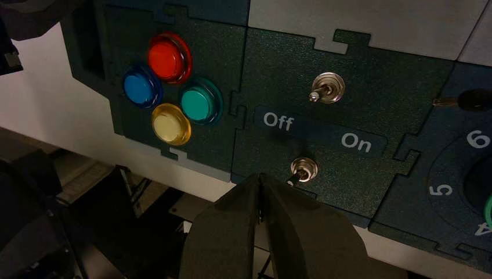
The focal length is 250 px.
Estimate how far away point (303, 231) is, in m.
0.074
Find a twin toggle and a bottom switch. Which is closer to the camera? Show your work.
Twin toggle: at (326, 88), depth ≈ 13.3 cm
Bottom switch: at (303, 168), depth ≈ 15.8 cm
Comparison: 13.3 < 15.8
Closer: twin toggle
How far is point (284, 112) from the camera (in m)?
0.154
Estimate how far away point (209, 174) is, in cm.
19.8
